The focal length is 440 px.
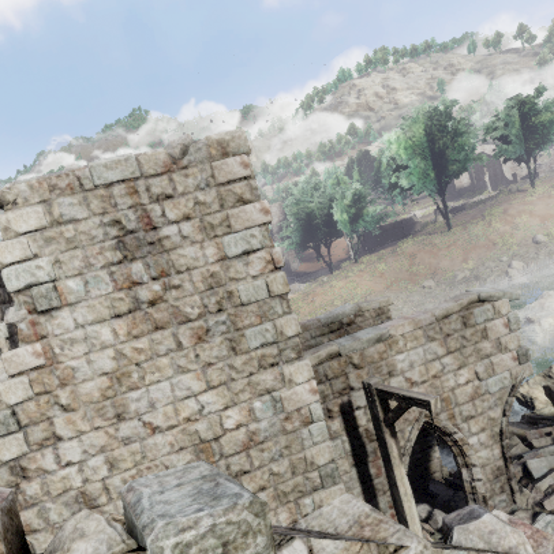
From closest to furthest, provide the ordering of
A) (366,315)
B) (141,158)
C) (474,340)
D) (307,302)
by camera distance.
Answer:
(141,158)
(474,340)
(366,315)
(307,302)

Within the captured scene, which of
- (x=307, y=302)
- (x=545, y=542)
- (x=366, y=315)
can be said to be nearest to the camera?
(x=545, y=542)

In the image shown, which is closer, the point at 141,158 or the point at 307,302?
the point at 141,158

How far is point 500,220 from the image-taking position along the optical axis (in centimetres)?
4474

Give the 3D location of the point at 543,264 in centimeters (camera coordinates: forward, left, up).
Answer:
(3886, -2117, 89)

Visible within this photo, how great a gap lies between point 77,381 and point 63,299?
4.39ft

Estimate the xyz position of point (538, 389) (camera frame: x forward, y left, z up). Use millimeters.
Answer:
(17554, -9552, -4252)

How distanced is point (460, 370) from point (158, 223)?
7.78m

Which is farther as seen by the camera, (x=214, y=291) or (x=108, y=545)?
(x=214, y=291)

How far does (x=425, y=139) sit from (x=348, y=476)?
4134 centimetres

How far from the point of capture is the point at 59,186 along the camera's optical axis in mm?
6571

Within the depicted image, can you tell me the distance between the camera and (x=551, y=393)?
46.5ft

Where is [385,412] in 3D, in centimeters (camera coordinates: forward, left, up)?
(840, -198, -256)

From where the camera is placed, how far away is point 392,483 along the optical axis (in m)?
8.59

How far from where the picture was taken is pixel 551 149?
8364 centimetres

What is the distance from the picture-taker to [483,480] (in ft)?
35.8

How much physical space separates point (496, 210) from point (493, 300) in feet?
125

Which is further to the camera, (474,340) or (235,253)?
(474,340)

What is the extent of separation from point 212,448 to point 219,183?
4582 millimetres

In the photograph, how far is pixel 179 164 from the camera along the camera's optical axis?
729 centimetres

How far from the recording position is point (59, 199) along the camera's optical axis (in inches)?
258

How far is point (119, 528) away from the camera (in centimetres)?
235

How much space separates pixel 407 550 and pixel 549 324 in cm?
2683
